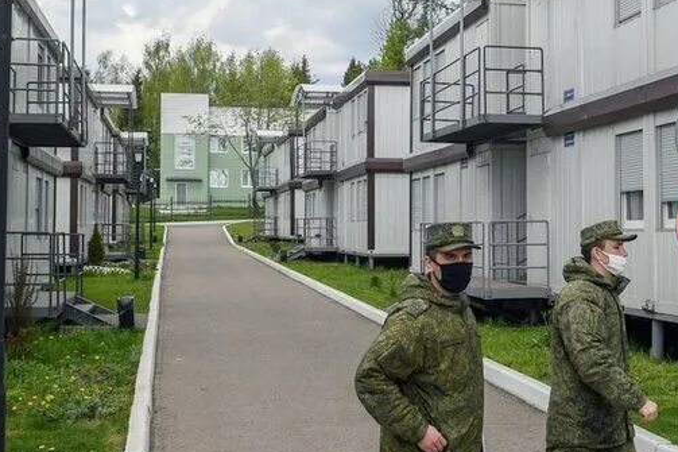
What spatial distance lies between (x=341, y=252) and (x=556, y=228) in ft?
69.7

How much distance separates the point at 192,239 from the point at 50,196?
28574 millimetres

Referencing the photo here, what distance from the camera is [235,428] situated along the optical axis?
1047 cm

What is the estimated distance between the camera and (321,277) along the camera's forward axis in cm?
3015

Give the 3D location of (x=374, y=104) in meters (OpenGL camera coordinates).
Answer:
(0.95, 3.25, -33.03)

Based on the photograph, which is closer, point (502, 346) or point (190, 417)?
point (190, 417)

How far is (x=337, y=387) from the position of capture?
12.5m

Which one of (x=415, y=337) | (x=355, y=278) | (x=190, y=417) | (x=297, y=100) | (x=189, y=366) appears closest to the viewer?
(x=415, y=337)

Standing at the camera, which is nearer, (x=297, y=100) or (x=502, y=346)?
(x=502, y=346)

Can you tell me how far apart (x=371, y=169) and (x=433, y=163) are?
637cm

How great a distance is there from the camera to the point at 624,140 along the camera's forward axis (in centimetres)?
1519

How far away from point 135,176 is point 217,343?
21.9m

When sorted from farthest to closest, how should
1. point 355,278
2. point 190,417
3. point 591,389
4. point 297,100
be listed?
point 297,100 > point 355,278 > point 190,417 > point 591,389

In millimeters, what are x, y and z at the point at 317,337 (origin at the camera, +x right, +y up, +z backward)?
(-277, -1505, -16825)

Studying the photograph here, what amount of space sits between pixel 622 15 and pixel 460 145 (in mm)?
8192

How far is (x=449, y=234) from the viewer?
490 cm

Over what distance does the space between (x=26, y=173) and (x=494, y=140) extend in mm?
7811

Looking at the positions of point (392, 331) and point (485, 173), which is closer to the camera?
point (392, 331)

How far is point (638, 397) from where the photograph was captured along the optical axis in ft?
18.1

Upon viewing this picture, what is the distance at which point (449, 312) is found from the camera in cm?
482

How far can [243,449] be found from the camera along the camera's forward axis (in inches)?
378

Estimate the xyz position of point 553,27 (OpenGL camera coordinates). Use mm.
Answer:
(3203, 2961, -18180)

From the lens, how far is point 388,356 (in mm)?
4679
